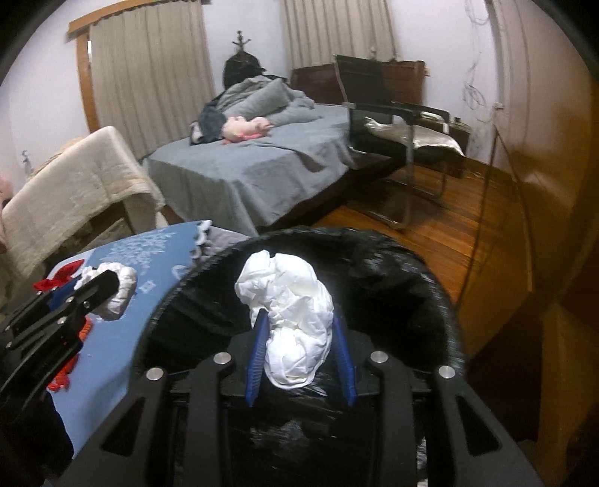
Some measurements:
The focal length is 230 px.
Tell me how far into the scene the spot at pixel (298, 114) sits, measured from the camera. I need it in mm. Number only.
1408
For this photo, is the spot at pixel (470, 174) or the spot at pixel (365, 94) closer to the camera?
spot at pixel (365, 94)
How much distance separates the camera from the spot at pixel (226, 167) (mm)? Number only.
836
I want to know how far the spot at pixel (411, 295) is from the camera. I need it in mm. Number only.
214
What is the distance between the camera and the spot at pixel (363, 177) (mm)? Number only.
1409
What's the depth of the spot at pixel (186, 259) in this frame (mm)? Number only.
362
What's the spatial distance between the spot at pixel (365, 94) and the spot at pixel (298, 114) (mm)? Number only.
546
